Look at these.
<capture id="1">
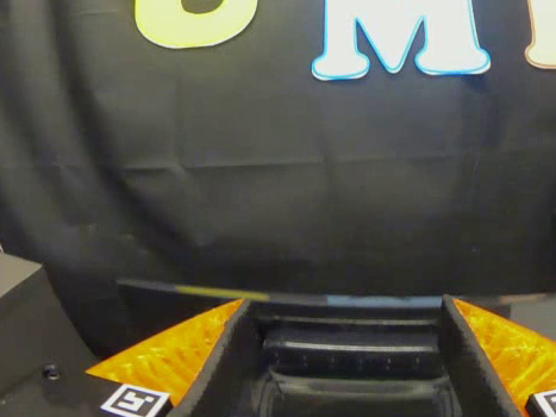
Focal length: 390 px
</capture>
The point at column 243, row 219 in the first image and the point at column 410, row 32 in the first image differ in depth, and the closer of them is the point at column 410, row 32 in the first image.
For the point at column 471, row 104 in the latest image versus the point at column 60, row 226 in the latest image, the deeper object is the point at column 60, row 226 in the latest image.
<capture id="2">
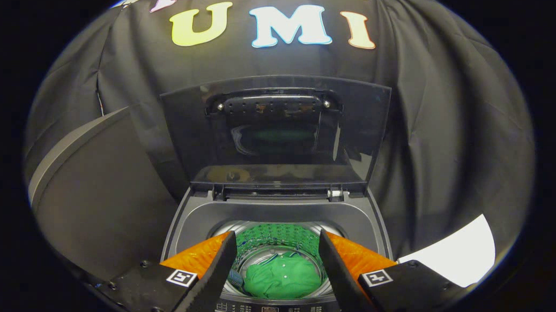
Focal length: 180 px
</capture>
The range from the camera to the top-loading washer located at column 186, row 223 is 26 cm.
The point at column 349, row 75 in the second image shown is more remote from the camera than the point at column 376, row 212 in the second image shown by 45 cm.
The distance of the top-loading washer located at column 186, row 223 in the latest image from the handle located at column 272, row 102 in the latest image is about 27 cm.
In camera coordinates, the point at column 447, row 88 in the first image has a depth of 68 cm.
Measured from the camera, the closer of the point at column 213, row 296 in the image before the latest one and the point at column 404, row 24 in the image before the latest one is the point at column 213, row 296 in the image before the latest one.
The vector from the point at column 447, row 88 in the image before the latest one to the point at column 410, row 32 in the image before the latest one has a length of 15 cm.
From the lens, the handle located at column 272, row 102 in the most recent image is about 23 cm away.
